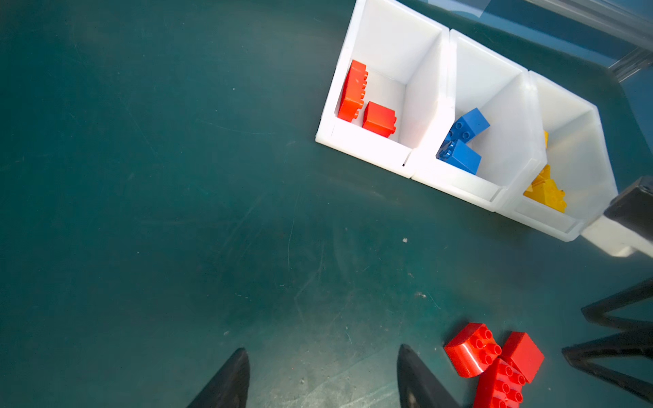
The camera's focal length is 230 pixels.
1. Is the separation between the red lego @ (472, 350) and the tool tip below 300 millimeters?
Yep
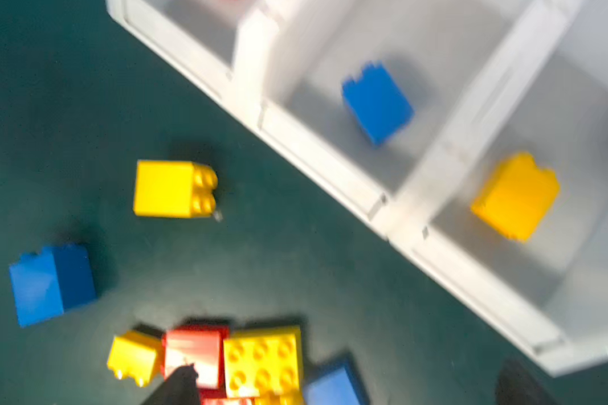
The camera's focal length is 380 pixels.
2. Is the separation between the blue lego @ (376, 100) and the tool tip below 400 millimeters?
Yep
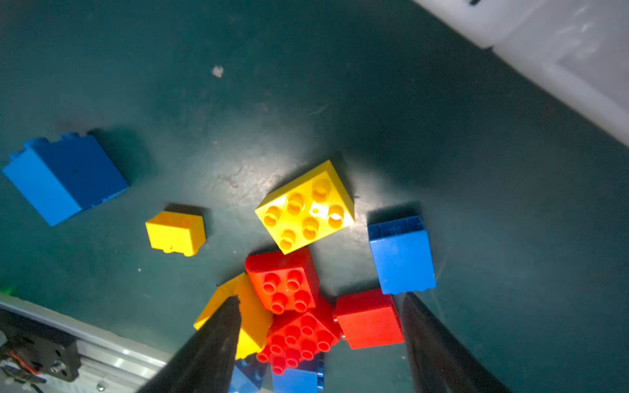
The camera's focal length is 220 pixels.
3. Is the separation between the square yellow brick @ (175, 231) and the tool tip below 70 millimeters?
Nope
